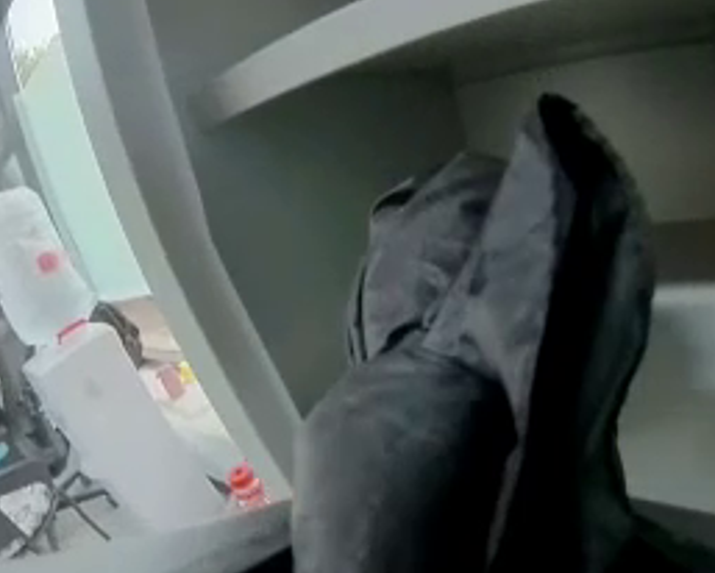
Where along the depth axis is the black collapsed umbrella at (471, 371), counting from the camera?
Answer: 3.2 inches
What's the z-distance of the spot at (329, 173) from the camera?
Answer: 11.0 inches
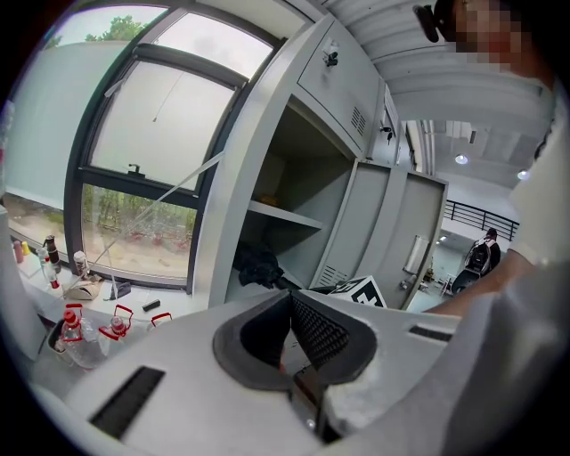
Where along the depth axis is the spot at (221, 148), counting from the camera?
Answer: 27.4 inches
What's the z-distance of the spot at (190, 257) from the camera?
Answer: 29.8 inches
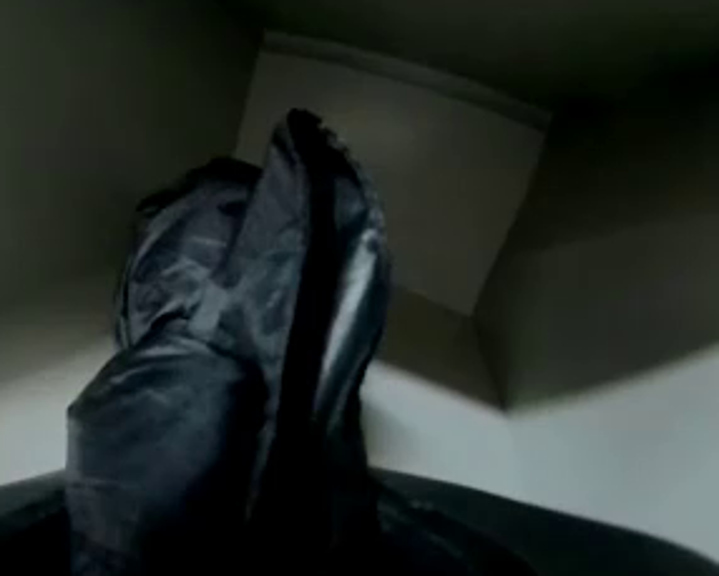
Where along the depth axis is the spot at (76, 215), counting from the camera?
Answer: 6.7 inches
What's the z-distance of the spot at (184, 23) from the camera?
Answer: 7.9 inches
